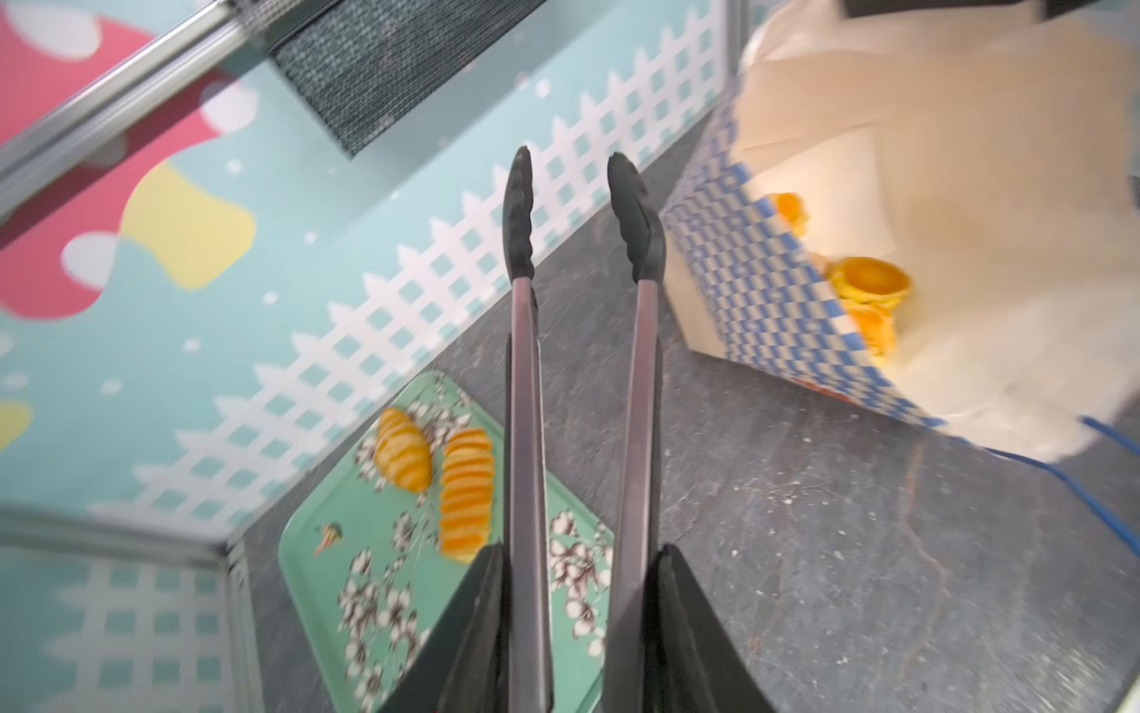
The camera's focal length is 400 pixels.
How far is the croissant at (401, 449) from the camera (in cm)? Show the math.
True size ≈ 7.0 cm
Edges: (376, 448), (430, 452)
Size in the image = √((430 - 376)² + (452 - 448)²) = 54 px
Depth = focal length × true size / size in the image = 400 × 7.0 / 54 = 51.9 cm
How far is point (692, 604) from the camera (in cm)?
7.4
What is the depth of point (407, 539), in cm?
49.9
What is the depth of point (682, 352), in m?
0.515
